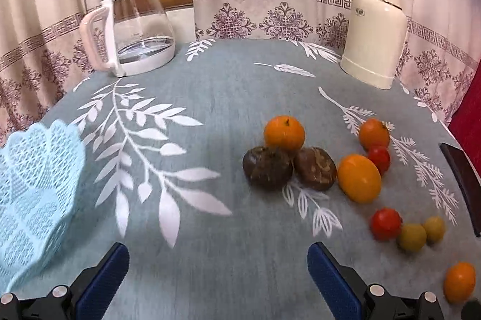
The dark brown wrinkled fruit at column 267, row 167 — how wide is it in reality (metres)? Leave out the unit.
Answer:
0.041
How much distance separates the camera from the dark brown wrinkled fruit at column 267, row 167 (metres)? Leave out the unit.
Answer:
0.173
